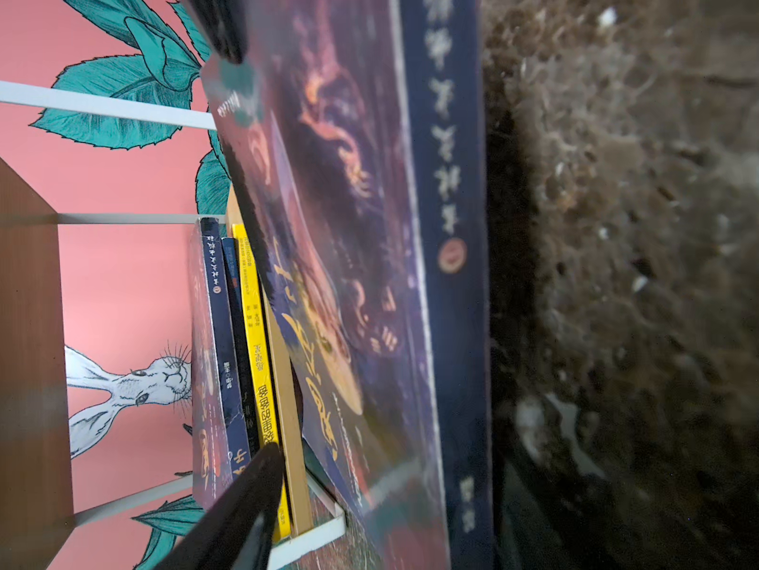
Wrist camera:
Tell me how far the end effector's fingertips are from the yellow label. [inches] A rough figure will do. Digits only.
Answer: 6
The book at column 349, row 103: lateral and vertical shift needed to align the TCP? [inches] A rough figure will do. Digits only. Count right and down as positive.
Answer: [0, -3]
